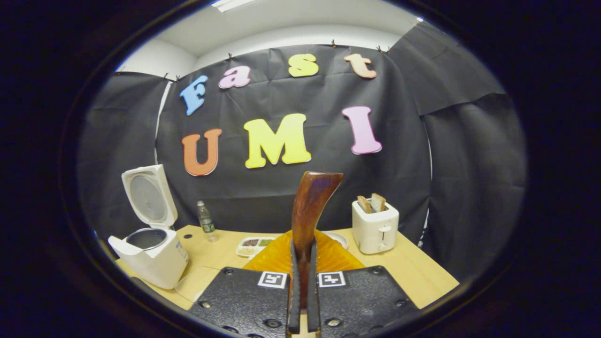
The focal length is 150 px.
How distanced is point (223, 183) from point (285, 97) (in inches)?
26.22

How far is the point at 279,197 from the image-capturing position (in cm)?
76.0

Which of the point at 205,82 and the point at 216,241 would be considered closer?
the point at 216,241

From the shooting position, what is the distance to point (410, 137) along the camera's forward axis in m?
0.690

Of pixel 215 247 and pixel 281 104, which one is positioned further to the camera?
pixel 281 104

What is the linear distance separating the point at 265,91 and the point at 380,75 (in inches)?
30.43

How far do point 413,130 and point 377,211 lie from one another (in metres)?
0.646

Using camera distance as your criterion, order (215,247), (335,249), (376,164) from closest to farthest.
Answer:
(335,249), (215,247), (376,164)

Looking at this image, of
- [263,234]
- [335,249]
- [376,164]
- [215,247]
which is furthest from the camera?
[376,164]

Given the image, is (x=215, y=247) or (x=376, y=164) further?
(x=376, y=164)

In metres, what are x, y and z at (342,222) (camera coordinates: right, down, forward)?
(0.224, 0.307, 0.755)

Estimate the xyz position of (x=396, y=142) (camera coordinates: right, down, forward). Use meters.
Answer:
(0.533, -0.189, 0.708)

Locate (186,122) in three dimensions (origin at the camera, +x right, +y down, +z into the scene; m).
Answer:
(-0.776, -0.381, 0.735)

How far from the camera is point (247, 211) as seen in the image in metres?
0.765

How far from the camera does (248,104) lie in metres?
0.778

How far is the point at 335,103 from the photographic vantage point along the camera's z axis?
742 mm

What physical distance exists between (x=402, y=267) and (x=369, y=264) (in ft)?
0.362

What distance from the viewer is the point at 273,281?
0.187 ft

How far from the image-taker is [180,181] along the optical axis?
0.722 metres

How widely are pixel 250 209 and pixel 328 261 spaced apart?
76.0cm

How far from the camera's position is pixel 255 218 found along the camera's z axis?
76.7cm

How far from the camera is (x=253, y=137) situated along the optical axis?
0.781 metres

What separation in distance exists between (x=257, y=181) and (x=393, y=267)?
0.744 meters
